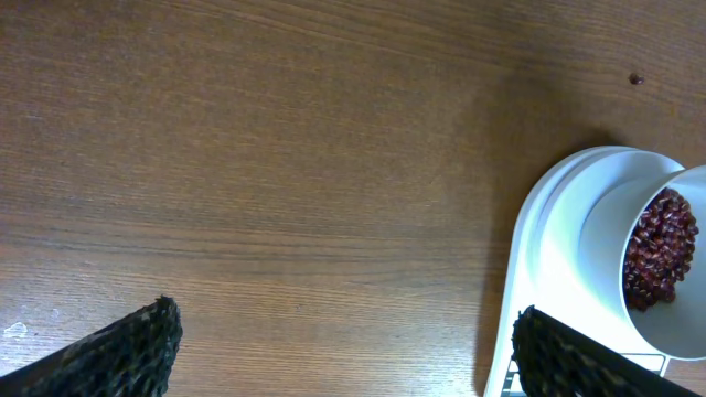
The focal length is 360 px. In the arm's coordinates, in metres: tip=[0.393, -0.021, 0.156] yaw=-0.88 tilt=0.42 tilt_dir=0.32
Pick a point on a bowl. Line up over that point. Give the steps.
Bowl: at (670, 325)
Spot straight below the gripper: (316, 230)
Offset right in the image ≈ 0.240 m
Offset up in the image ≈ -0.062 m
Image right, in the arm's axes = (cos(yaw), sin(yaw)) = (cos(-0.88), sin(-0.88)) = (0.637, -0.771)
Image up, in the arm's axes = (-sin(yaw), cos(yaw)) = (0.771, 0.637)
Move = offset right × image right + offset up × image up = 0.240 × (0.637, -0.771) + (-0.062) × (0.771, 0.637) = (0.105, -0.225) m
Target = tip + move = (0.393, -0.021) + (0.105, -0.225) = (0.498, -0.246) m
Length of the move = √(0.105² + (-0.225)²) = 0.248 m
Lined up to begin with (within 0.02 m)? 0.248 ≥ 0.02, so no
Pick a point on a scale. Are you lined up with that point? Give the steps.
Scale: at (545, 285)
Spot straight below the gripper: (316, 230)
Offset right in the image ≈ 0.161 m
Offset up in the image ≈ -0.037 m
Image right, in the arm's axes = (cos(yaw), sin(yaw)) = (cos(-0.88), sin(-0.88)) = (0.637, -0.771)
Image up, in the arm's axes = (-sin(yaw), cos(yaw)) = (0.771, 0.637)
Move = offset right × image right + offset up × image up = 0.161 × (0.637, -0.771) + (-0.037) × (0.771, 0.637) = (0.074, -0.148) m
Target = tip + move = (0.393, -0.021) + (0.074, -0.148) = (0.467, -0.169) m
Length of the move = √(0.074² + (-0.148)²) = 0.165 m
Lined up (within 0.02 m)? 0.165 ≥ 0.02, so no
